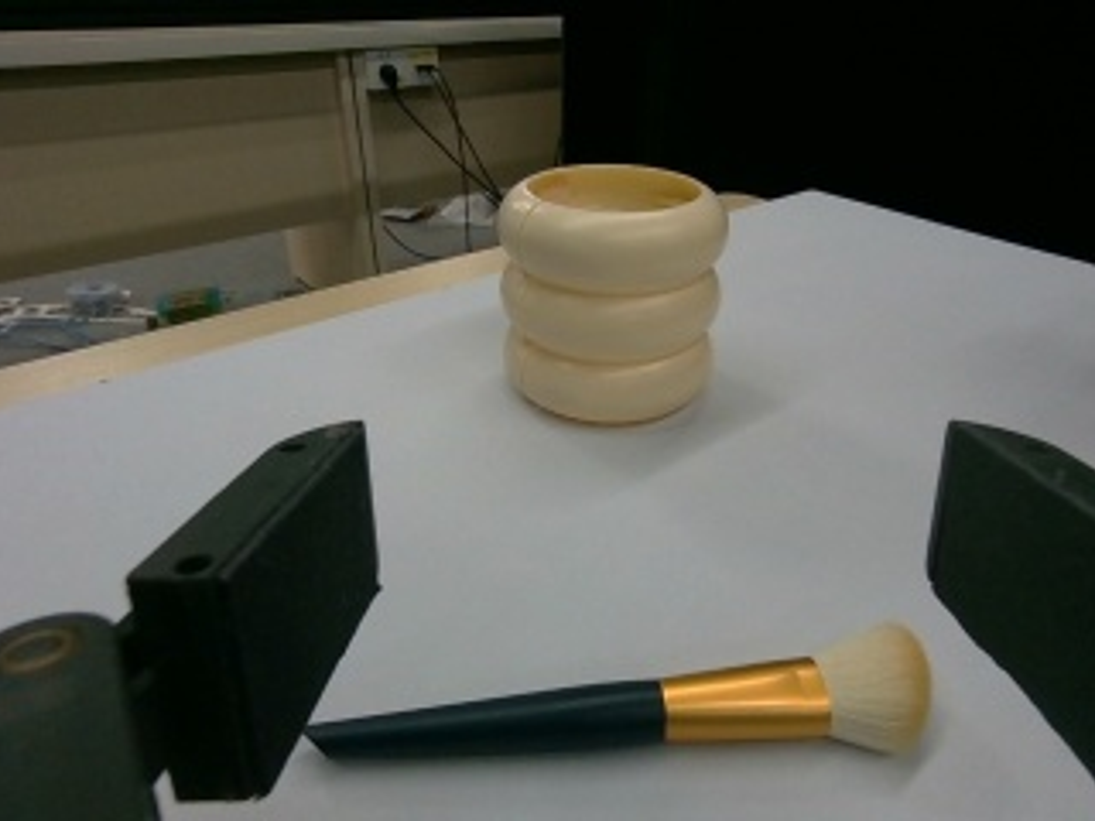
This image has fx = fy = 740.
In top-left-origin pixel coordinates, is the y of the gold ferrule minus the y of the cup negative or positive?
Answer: positive
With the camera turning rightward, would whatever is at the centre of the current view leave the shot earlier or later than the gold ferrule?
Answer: earlier
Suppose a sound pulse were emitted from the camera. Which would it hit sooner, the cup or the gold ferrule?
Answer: the gold ferrule
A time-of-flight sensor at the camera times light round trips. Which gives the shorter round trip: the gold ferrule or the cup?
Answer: the gold ferrule
